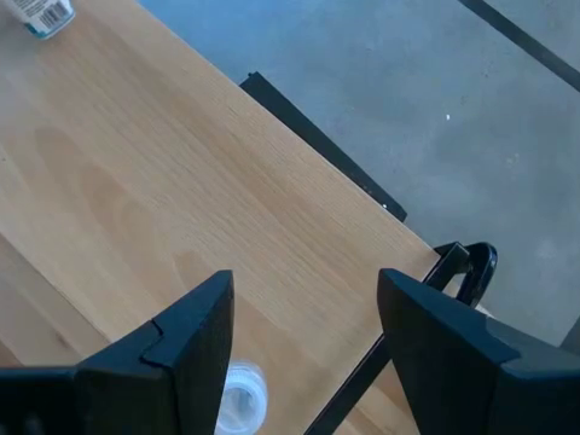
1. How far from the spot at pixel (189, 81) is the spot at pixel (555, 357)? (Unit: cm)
29.5cm.
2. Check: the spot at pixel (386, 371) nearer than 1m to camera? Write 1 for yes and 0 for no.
1
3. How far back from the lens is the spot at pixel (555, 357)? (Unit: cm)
6.2cm.
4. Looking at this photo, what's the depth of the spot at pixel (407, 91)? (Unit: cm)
142.1cm.
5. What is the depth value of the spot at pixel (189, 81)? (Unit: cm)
29.9cm.
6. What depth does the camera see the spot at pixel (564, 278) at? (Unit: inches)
51.6in.
